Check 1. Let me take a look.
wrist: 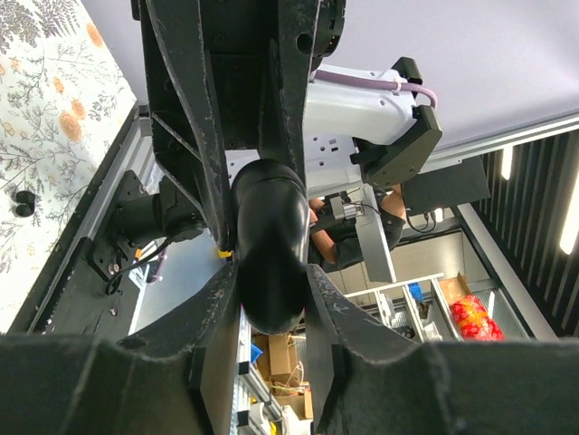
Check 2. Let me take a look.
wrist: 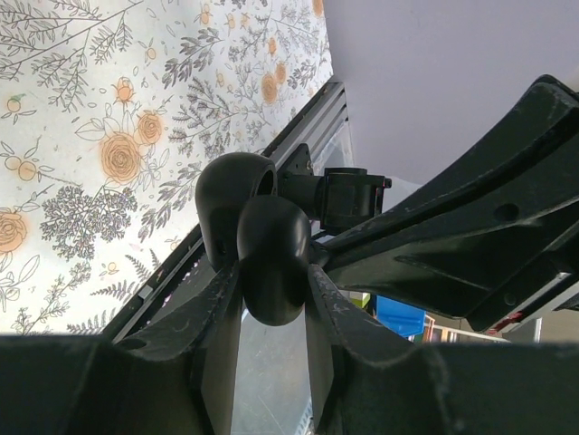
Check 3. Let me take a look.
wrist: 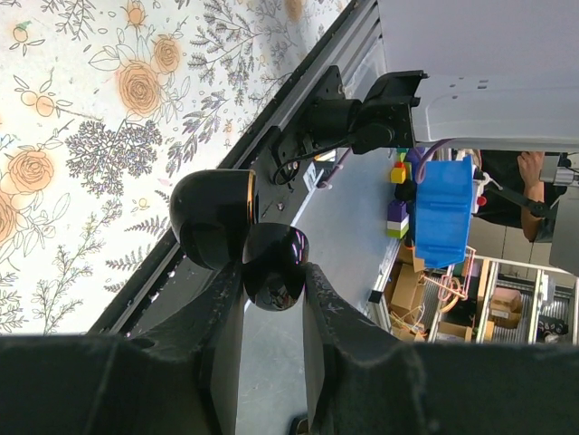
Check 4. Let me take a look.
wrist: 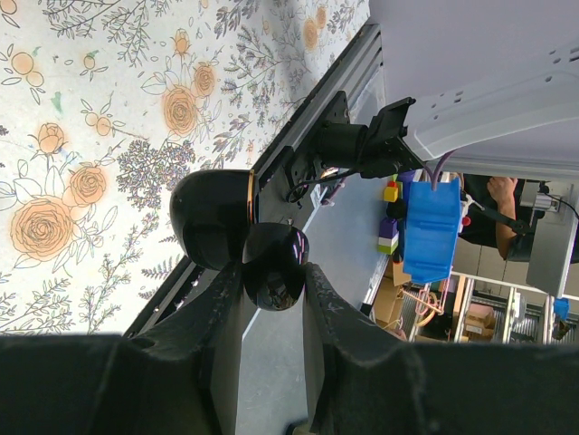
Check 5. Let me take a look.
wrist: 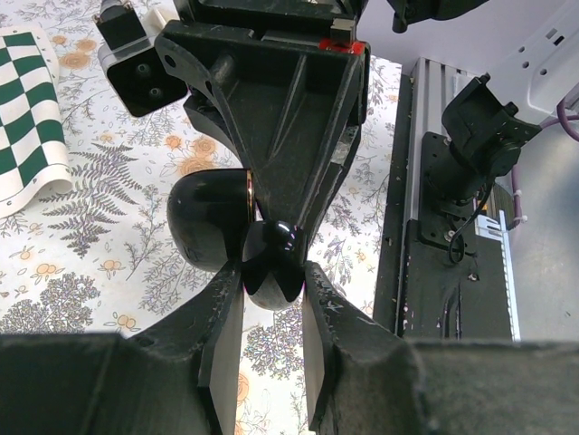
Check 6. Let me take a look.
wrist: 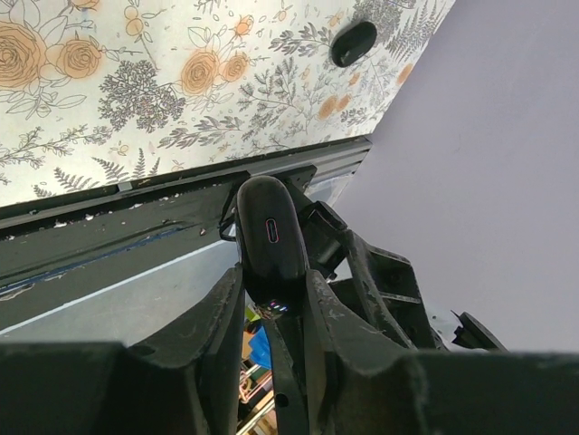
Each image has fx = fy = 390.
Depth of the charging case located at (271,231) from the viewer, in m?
0.133
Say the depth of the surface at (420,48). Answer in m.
0.661
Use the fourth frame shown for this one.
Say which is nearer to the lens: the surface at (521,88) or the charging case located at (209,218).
charging case located at (209,218)
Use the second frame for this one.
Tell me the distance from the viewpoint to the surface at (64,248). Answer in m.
0.281
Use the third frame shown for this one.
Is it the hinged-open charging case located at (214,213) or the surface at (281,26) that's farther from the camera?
surface at (281,26)
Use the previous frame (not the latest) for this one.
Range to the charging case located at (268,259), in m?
0.118
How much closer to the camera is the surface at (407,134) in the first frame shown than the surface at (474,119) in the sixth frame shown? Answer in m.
0.285
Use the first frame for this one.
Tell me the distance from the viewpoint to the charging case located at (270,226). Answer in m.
0.118
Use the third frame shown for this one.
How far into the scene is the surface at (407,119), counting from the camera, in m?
0.431
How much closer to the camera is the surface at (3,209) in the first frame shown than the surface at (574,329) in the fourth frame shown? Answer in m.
3.413
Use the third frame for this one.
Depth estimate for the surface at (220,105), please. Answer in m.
0.387
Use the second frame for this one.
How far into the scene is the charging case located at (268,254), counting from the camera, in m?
0.116
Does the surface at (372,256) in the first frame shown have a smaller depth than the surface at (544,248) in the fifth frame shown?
no
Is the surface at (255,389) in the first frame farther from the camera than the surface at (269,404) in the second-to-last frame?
yes
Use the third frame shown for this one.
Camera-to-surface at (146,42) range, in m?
0.304
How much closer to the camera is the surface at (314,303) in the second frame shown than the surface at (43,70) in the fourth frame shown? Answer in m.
0.125
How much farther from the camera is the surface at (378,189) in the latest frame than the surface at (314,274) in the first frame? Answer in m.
0.707
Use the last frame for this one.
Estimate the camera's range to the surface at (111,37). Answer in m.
0.253
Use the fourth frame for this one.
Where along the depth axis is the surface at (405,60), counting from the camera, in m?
0.761
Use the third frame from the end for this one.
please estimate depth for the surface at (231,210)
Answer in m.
0.143
